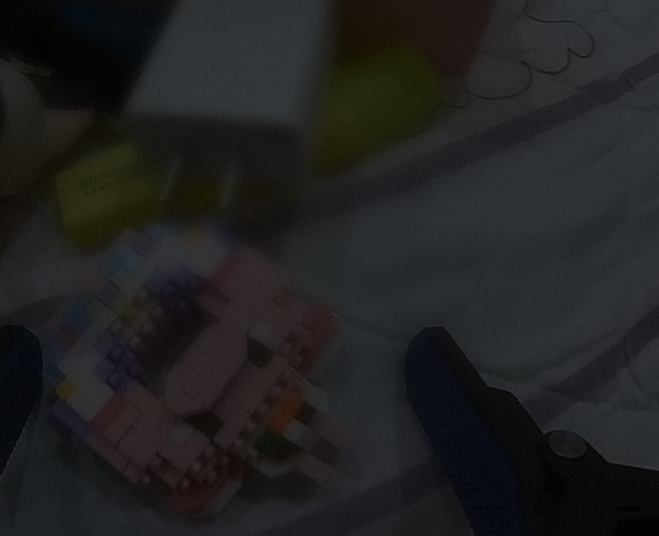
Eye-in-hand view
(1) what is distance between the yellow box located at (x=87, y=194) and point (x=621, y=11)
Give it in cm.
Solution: 19.8
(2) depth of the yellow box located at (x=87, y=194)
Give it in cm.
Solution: 12.1
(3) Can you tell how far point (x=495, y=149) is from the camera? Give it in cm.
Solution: 14.5
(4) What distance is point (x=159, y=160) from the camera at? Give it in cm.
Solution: 11.7
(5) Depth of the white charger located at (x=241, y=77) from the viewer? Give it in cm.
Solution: 10.6
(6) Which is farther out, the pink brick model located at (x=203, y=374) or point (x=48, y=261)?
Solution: point (x=48, y=261)
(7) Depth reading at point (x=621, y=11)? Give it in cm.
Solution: 17.5
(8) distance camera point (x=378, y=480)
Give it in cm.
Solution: 11.1
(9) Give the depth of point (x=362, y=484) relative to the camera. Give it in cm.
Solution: 11.1
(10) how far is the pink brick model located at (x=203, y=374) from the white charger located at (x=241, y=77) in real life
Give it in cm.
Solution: 5.9
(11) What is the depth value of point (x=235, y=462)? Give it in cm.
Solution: 10.0
